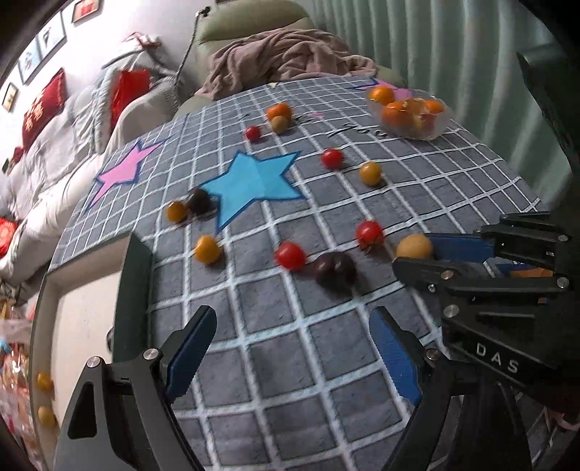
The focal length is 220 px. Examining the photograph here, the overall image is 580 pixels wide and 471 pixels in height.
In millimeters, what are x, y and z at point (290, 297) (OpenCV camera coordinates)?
(-1, 33, 145)

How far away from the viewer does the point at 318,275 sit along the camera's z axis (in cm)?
13.4

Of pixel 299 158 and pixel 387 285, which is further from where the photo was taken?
pixel 299 158

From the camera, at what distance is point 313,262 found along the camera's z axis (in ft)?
0.521

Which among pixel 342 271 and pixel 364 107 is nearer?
pixel 342 271

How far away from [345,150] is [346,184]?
0.062 metres

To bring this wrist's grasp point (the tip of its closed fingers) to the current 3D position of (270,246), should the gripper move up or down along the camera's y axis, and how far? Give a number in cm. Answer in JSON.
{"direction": "up", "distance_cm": 3.6}

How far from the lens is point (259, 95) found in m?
0.417

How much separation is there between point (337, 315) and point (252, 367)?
0.063m

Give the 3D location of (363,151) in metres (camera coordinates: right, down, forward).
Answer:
(0.081, -0.110, 0.229)

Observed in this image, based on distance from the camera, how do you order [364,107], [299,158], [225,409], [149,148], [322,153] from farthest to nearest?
[149,148] → [364,107] → [299,158] → [322,153] → [225,409]

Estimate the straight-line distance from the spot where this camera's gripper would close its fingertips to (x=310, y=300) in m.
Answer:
0.017

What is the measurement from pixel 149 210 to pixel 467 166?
39.6 centimetres

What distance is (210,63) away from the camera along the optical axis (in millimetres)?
617

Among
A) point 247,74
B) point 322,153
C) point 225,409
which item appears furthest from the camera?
point 247,74

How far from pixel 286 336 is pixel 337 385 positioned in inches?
1.72

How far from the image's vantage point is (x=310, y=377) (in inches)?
4.48

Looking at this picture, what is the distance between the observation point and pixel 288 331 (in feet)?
0.435

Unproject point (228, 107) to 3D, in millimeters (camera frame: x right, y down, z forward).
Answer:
(-140, -307, 405)

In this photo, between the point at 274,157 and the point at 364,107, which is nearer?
the point at 274,157

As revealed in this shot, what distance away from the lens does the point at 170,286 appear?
0.161 meters

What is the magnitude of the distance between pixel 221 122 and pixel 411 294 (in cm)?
40.0

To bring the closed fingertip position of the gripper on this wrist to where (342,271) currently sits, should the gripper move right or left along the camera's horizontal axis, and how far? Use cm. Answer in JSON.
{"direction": "right", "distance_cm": 3.0}

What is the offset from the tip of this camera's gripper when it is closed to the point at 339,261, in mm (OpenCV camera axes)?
(29, -27, 2)

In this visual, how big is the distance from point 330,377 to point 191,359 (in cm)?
7.8

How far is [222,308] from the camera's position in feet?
0.480

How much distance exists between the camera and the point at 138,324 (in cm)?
13.5
